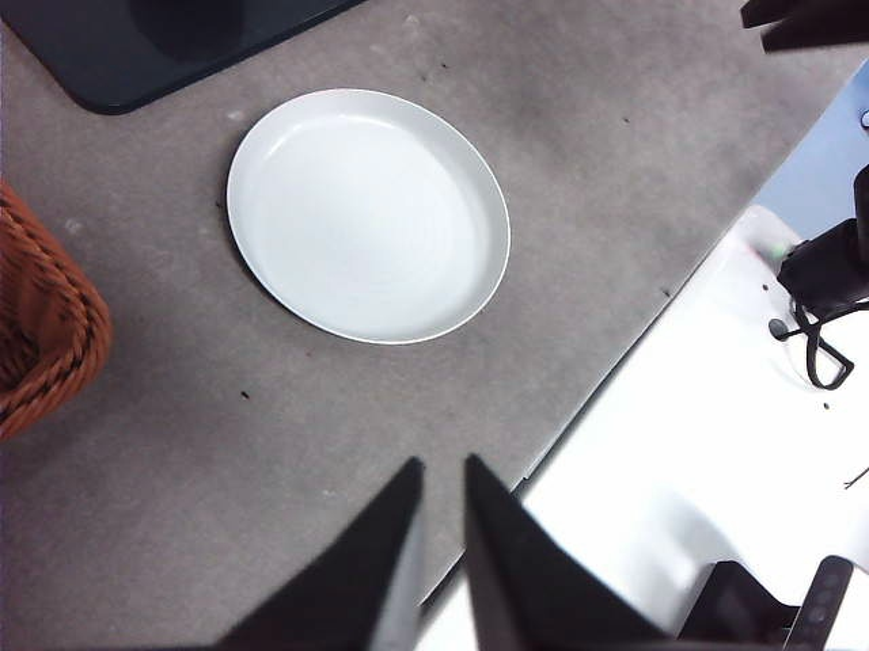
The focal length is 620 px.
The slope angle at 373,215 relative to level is 1 degree.
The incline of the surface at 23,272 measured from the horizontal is 67 degrees.
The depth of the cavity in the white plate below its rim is 1.3 cm.
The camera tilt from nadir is 28 degrees.
